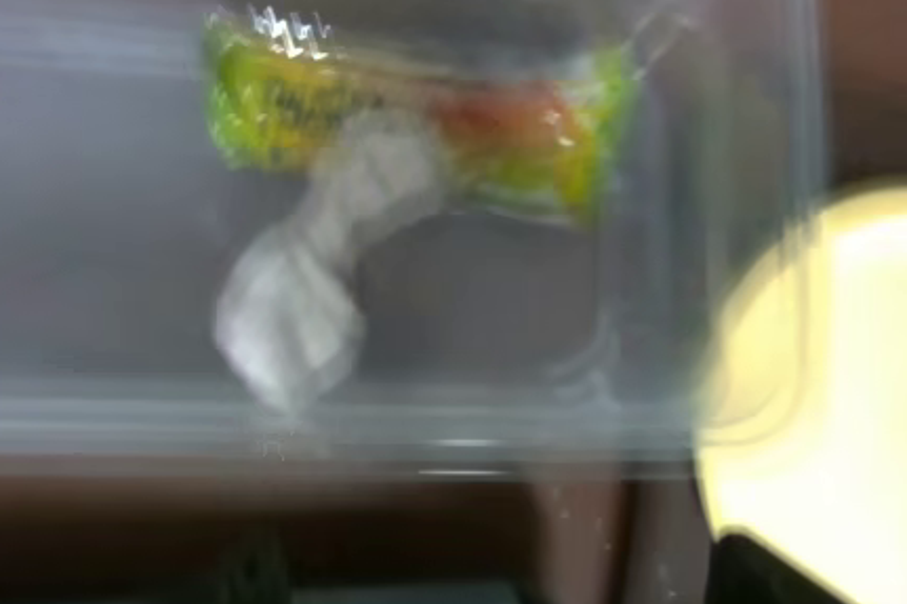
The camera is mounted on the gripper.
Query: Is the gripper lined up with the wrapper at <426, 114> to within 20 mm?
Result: no
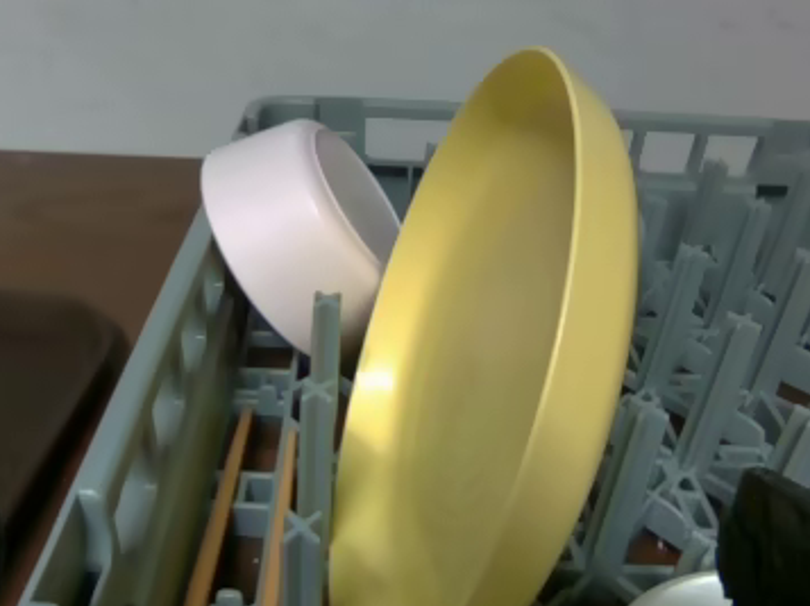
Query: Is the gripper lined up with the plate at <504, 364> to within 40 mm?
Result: no
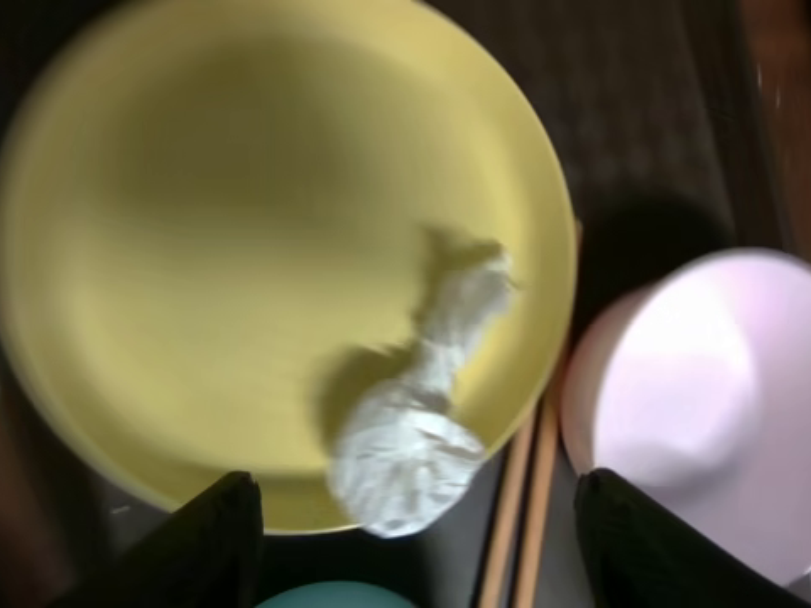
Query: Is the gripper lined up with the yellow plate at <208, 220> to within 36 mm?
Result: no
